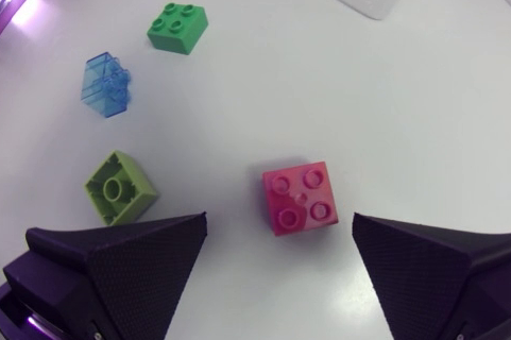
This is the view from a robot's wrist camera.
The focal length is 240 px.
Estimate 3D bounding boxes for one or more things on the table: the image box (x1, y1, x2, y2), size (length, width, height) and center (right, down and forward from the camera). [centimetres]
1. transparent blue toy brick: [81, 52, 131, 118]; [3.5, 2.8, 3.1]; [-9.9, -5.3, 13.5] cm
2. green toy brick: [147, 3, 208, 54]; [3.6, 3.4, 2.2]; [-5.7, -9.6, 14.4] cm

